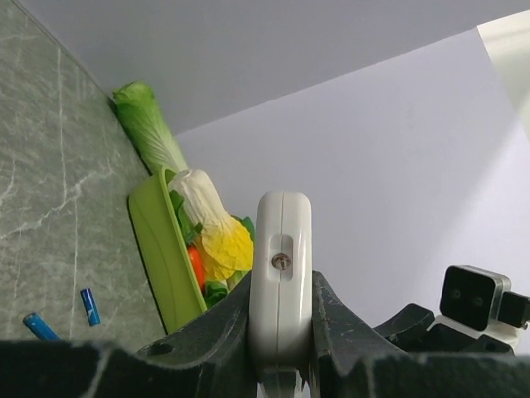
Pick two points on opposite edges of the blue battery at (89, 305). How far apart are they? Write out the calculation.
Physical size ≈ 4.2 cm
Endpoints: (85, 289), (95, 324)
Apparent size = √((95 − 85)² + (324 − 289)²) = 36 px
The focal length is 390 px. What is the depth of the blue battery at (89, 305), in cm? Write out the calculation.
Depth = focal length × physical size / apparent size = 390 × 4.2 / 36 = 45.5 cm
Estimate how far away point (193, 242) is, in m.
0.660
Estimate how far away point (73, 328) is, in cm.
40.0
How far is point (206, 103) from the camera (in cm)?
91.7
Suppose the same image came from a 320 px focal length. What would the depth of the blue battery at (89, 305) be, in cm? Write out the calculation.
Depth = focal length × physical size / apparent size = 320 × 4.2 / 36 = 37.3 cm
